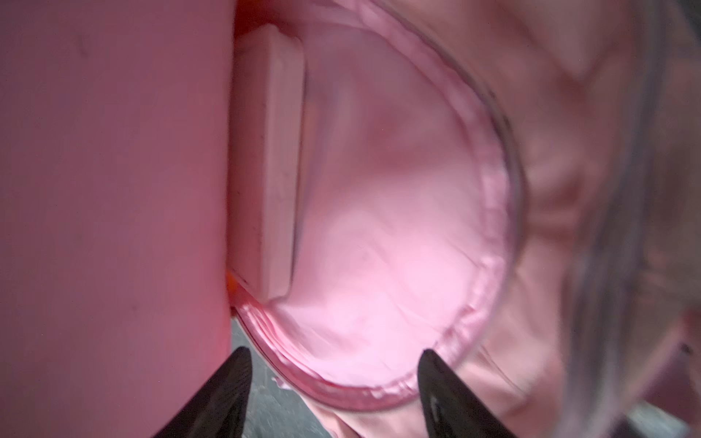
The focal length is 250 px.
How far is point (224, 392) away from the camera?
0.257ft

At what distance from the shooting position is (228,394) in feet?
0.263

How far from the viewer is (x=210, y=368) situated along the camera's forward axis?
19.4cm

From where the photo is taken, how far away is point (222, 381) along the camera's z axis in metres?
0.079

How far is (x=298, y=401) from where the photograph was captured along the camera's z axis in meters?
0.344

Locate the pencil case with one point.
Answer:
[268,162]

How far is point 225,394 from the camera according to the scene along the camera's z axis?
0.257 ft

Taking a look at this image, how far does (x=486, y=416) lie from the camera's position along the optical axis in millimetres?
61
